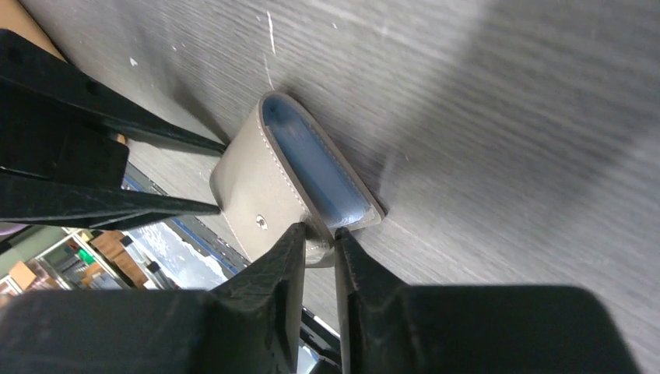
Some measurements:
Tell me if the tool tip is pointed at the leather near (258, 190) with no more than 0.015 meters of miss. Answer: No
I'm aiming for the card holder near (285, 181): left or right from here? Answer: Left
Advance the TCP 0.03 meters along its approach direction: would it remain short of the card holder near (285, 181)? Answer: No
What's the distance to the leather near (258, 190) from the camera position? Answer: 0.165 meters
